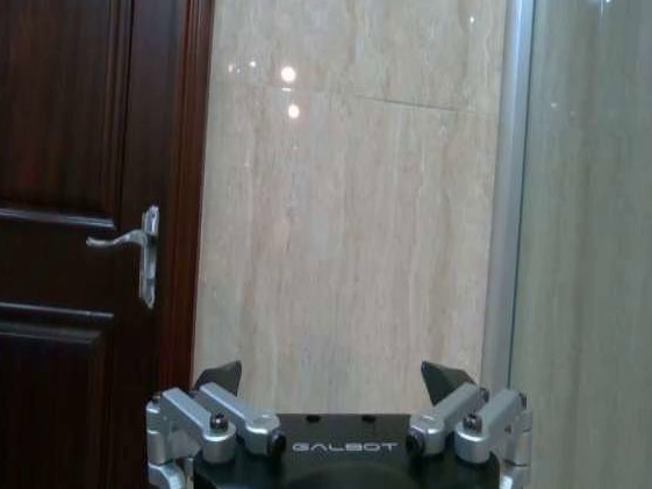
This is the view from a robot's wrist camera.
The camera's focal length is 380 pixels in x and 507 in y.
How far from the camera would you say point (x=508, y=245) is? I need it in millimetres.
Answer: About 672 mm from the camera.
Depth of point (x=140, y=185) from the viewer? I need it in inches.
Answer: 29.4 in.
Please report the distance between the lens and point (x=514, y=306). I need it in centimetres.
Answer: Around 66.7 cm.
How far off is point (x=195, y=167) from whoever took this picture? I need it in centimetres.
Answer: 63.7 cm, roughly.
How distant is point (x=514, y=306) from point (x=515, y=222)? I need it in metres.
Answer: roughly 0.110 m
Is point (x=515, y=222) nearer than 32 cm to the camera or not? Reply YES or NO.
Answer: NO
